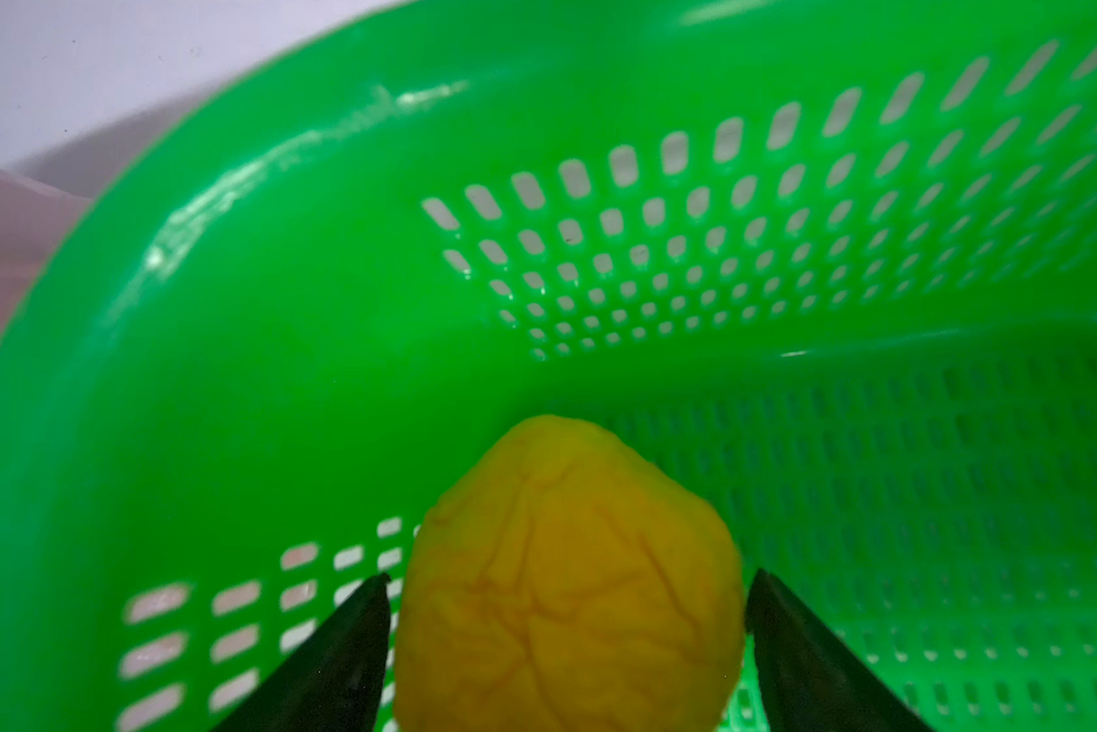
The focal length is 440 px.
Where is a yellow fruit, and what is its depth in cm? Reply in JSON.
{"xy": [589, 615], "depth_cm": 8.0}
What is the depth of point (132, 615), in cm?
6.8
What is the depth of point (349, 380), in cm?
9.2
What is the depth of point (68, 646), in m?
0.06
